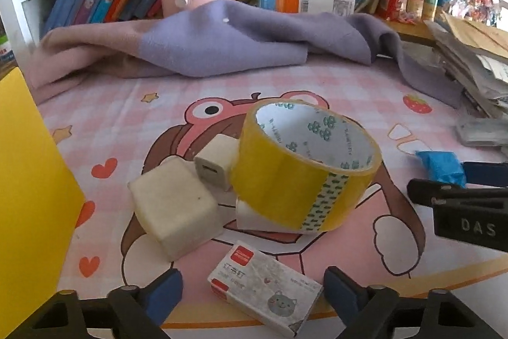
Q1. In camera-relative terms, what left/right, up/down and forward/back movement carries the white charger cube near (215, 167) to the position of the cream block near (174, 210)?
a. left by 2 centimetres, up by 3 centimetres, back by 3 centimetres
b. left by 2 centimetres, down by 3 centimetres, back by 3 centimetres
A1. b.

Q2. Assess: is the tilted yellow tape roll narrow enough for a finger spread of 10 centimetres?
a. Yes
b. No
A2. a.

Q3. What camera-frame translation would place the white charger cube near (215, 167) exactly where the small white staple box near (264, 293) is (left/right, up/down, forward/back)?
a. right by 3 centimetres, up by 7 centimetres, back by 4 centimetres
b. left by 3 centimetres, up by 7 centimetres, back by 4 centimetres
c. left by 3 centimetres, down by 7 centimetres, back by 4 centimetres
d. right by 3 centimetres, down by 7 centimetres, back by 4 centimetres
A3. d.

Q4. Horizontally in the photo, is the path from the white charger cube near (215, 167) to the tilted yellow tape roll to the right or to the left?
a. left
b. right
A4. b.

Q5. The tilted yellow tape roll doesn't move. Which direction in the frame, up or down, does the small white staple box near (264, 293) have to travel to reach it?
a. up
b. down
A5. a.

Q6. Does the small white staple box near (264, 293) measure wider than 2 centimetres?
a. Yes
b. No
A6. a.

